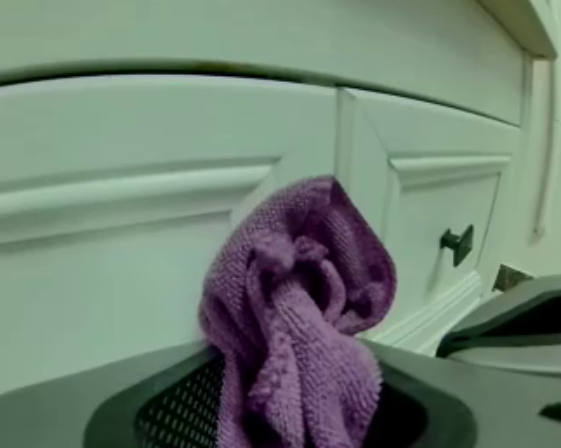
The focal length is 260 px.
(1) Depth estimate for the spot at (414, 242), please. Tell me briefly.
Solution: The camera is 178 millimeters from the spot at (414, 242).
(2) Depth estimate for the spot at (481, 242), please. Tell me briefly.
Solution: The camera is 261 millimeters from the spot at (481, 242).
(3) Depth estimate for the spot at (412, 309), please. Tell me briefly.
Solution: The camera is 212 millimeters from the spot at (412, 309).
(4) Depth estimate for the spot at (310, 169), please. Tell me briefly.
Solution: The camera is 108 millimeters from the spot at (310, 169).
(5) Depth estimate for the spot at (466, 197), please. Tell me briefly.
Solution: The camera is 204 millimeters from the spot at (466, 197).
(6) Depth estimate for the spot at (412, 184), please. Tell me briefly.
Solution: The camera is 150 millimeters from the spot at (412, 184).
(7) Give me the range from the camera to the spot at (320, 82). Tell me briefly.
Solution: 100 millimeters or so.
